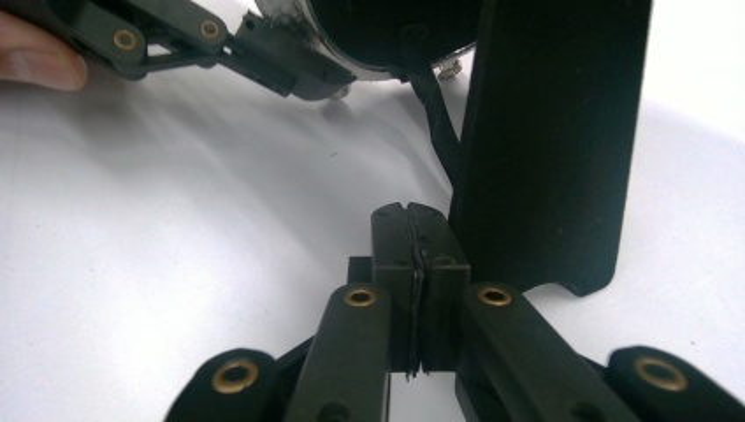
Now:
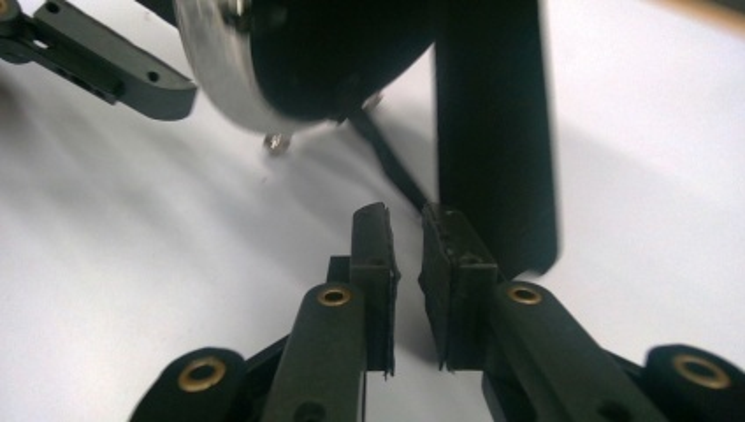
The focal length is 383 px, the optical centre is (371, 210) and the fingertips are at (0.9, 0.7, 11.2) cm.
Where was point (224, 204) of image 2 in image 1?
[286, 171]
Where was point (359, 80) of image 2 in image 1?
[428, 34]
